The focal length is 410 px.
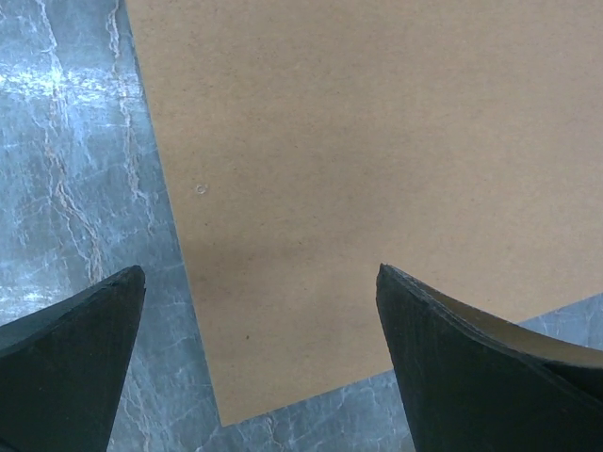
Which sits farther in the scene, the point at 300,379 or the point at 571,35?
the point at 571,35

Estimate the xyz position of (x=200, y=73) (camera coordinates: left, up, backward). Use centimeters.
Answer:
(4.1, 6.1, -16.1)

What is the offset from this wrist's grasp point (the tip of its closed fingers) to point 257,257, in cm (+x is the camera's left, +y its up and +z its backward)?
(0.4, 0.4, -3.2)

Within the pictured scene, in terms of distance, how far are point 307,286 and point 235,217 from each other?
0.05 m

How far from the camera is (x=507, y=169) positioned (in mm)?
224

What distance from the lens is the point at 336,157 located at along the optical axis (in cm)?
18.8

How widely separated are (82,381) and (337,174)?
133 millimetres

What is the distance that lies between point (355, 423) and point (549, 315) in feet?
0.45

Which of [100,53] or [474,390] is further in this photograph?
[100,53]

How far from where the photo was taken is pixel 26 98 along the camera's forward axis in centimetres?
14.9

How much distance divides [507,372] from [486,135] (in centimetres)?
16.8

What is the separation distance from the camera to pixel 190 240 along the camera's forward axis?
16.8cm

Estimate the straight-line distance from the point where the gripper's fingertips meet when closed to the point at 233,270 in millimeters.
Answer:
32

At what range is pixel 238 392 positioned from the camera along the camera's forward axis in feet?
0.62

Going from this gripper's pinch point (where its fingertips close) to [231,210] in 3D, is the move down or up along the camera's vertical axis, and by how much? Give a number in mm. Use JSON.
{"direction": "up", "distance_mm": 24}

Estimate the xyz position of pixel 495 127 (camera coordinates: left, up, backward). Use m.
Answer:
(-0.098, 0.050, -0.216)

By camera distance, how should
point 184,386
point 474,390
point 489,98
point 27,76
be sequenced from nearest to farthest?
point 474,390
point 27,76
point 184,386
point 489,98

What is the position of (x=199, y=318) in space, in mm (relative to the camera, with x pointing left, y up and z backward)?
(45, -41, -175)

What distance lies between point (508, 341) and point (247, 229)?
0.12 m

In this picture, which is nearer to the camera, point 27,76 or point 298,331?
point 27,76

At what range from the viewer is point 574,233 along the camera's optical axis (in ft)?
0.82

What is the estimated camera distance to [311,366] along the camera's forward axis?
7.87 inches

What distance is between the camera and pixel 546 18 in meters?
0.22

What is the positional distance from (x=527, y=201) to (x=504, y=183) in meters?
0.02

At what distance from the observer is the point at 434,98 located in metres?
0.20

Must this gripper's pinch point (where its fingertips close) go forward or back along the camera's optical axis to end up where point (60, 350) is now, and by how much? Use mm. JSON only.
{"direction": "back", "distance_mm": 65}

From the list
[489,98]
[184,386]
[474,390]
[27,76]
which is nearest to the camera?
[474,390]
